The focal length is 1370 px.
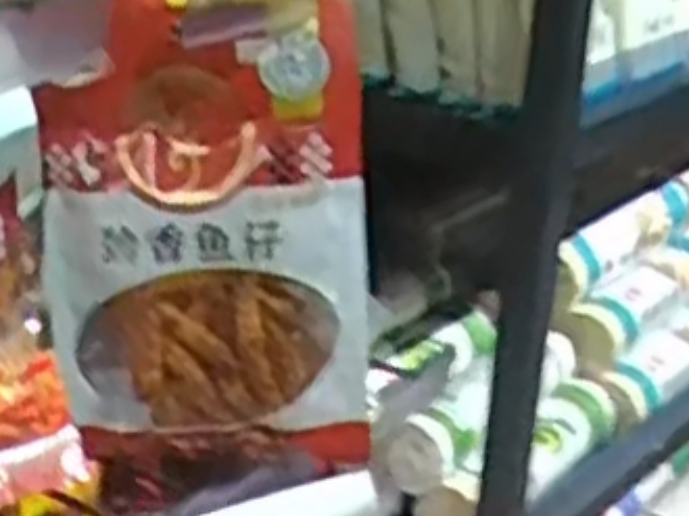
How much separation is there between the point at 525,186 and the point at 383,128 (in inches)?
5.96

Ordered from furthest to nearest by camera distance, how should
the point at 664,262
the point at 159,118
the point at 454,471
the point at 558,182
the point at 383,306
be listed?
the point at 664,262 → the point at 383,306 → the point at 454,471 → the point at 558,182 → the point at 159,118

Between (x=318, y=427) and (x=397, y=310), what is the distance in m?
0.46

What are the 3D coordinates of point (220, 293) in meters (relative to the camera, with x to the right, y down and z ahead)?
(-0.072, 0.021, 0.793)

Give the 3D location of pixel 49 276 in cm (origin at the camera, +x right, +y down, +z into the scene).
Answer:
(-17.4, 1.1, 80.0)

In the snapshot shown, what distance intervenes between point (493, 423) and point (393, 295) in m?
0.19

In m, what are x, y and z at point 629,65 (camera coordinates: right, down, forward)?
(0.231, -0.156, 1.136)

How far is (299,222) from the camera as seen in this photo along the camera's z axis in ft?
2.55

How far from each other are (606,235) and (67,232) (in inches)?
28.43

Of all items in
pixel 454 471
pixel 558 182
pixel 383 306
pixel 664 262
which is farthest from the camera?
pixel 664 262

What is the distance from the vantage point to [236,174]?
30.11 inches

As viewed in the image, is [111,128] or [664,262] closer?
[111,128]

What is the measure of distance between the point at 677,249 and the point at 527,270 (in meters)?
0.41

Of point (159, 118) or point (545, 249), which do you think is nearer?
point (159, 118)

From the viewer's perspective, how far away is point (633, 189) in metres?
1.49

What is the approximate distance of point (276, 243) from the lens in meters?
0.78

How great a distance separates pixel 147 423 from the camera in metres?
0.82

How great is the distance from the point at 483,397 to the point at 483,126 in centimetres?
23.9

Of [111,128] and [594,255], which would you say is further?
[594,255]

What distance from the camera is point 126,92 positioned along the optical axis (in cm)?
75.8

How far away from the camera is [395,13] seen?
103.4cm

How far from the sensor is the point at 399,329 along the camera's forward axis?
4.105 ft

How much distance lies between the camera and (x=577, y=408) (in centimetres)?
126.6
